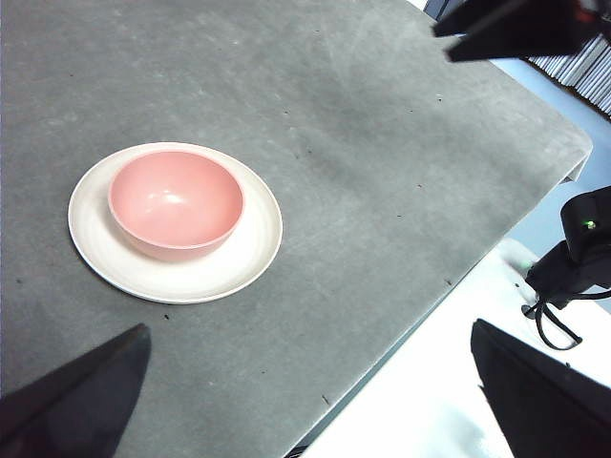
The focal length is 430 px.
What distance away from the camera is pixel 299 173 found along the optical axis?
558 mm

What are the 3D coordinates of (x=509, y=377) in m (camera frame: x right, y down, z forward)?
(0.046, 0.034, 0.101)

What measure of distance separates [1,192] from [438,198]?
517mm

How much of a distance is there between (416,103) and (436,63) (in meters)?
0.19

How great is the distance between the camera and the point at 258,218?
1.572ft

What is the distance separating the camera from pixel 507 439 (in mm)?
104

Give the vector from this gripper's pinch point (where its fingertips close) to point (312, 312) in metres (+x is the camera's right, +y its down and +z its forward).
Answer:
(-0.001, 0.054, 0.314)

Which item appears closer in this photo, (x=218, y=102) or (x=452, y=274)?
(x=452, y=274)

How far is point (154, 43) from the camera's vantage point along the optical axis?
2.091ft

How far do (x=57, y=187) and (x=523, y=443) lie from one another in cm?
46.4

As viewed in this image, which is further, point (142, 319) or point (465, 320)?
point (465, 320)

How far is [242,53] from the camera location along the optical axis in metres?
0.69

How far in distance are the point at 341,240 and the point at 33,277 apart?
30.5cm

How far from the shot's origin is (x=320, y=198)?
21.29 inches

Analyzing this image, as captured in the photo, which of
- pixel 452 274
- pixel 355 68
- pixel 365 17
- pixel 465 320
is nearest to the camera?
pixel 465 320

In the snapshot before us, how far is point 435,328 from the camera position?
471mm

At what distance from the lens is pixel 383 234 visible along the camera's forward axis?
0.54 m

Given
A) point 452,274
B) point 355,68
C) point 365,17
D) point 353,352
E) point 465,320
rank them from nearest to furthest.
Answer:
point 353,352 → point 465,320 → point 452,274 → point 355,68 → point 365,17

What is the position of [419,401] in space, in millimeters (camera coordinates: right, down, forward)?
(101, 163, 413)

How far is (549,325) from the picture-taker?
1.714ft

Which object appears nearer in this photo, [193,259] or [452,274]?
[193,259]

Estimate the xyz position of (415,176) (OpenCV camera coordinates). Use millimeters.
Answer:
(150, -78, 633)

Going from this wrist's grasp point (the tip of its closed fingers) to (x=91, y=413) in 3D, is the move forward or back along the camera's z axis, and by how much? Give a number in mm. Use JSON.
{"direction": "back", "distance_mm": 28}

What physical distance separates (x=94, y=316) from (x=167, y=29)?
0.49 meters

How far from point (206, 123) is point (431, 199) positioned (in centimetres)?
32.2

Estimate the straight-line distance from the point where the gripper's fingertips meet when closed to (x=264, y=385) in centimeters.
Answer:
27.8

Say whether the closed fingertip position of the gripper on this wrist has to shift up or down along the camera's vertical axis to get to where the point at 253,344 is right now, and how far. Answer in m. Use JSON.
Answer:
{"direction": "down", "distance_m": 0.076}
